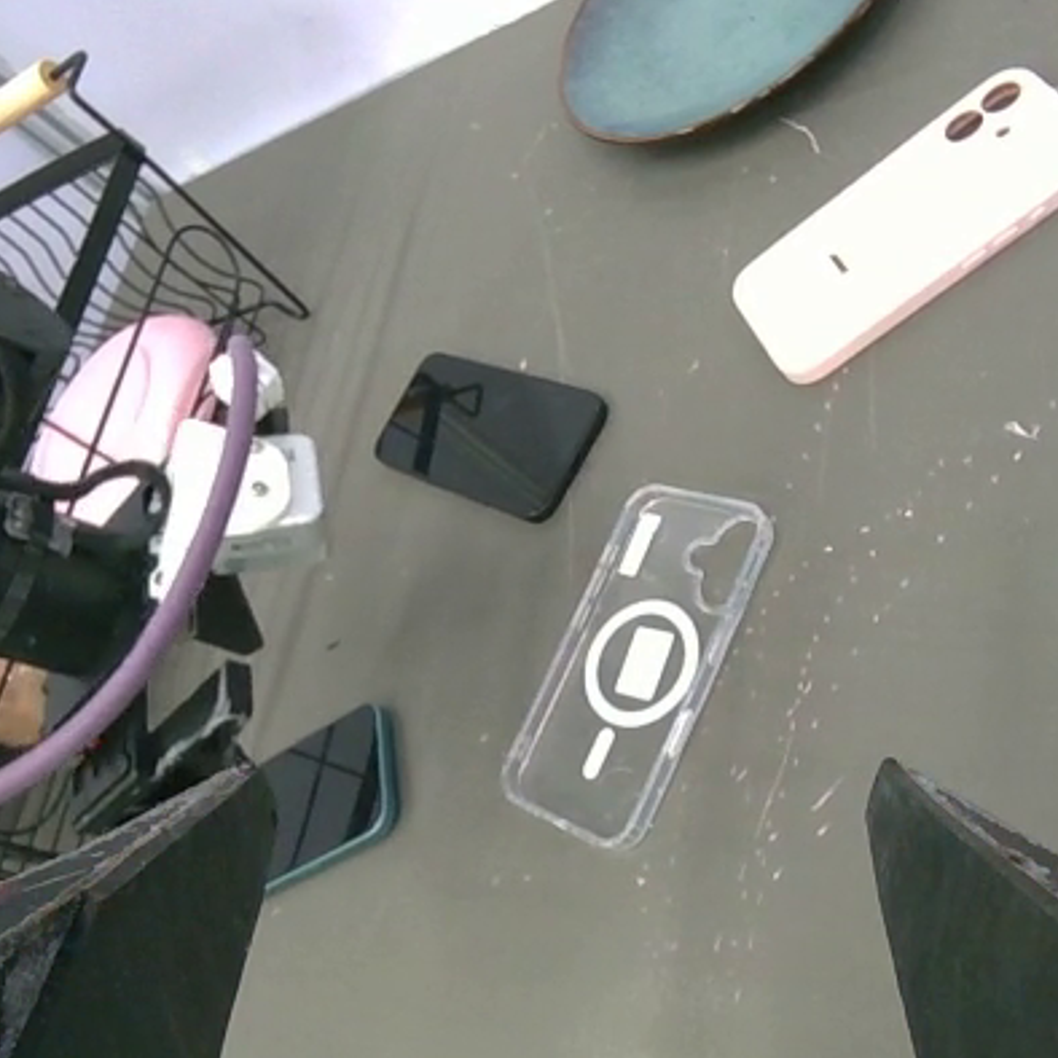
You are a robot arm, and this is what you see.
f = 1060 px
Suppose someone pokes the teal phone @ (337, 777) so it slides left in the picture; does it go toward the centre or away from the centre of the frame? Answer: Away from the centre
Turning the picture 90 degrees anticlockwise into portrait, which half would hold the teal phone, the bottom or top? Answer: Bottom
